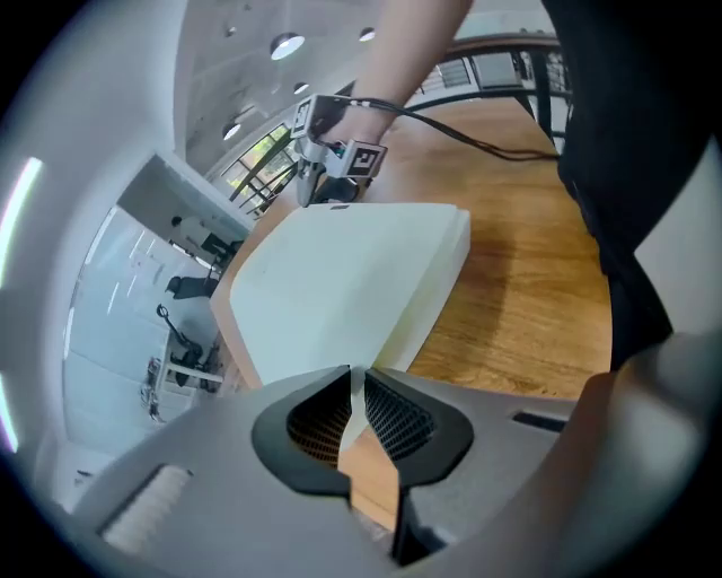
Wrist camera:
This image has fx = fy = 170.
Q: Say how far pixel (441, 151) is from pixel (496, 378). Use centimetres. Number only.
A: 41
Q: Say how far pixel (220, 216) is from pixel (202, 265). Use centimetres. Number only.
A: 99
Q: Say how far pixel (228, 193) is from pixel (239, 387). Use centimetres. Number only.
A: 577
